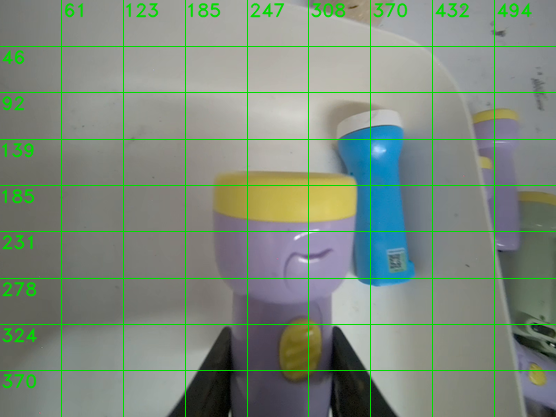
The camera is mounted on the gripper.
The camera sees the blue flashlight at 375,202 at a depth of 17 cm.
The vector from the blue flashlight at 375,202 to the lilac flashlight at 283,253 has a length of 13 cm.
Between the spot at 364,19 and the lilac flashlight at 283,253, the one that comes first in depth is the lilac flashlight at 283,253.
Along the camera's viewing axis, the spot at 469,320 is 14 cm out.
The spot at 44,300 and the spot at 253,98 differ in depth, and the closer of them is the spot at 44,300.
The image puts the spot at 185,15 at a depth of 12 cm.
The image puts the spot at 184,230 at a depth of 16 cm.
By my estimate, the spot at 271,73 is 16 cm from the camera.
